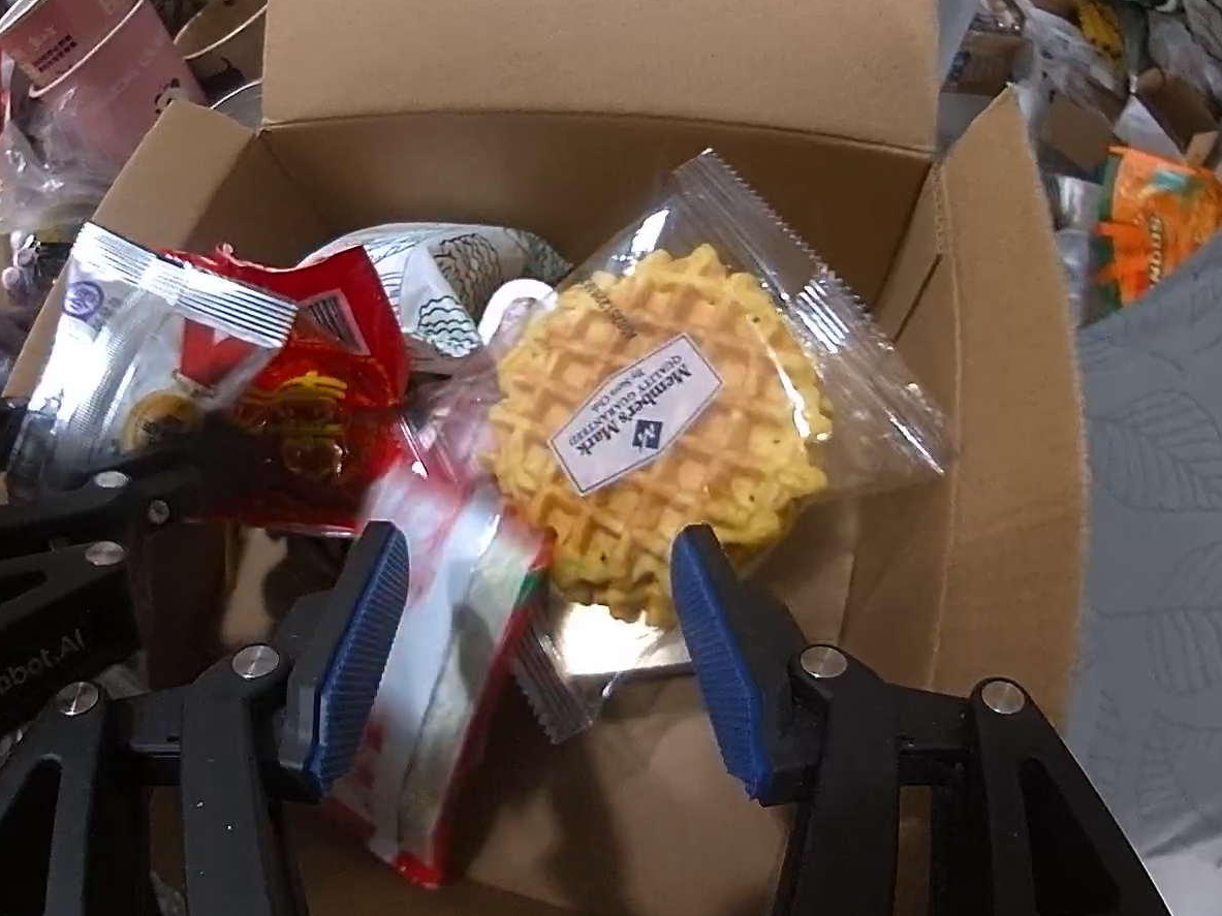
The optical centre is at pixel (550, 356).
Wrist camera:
x, y, z in meters of the waffle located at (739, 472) relative to the camera (x forward, y right, z up)?

0.130, 0.042, -0.022

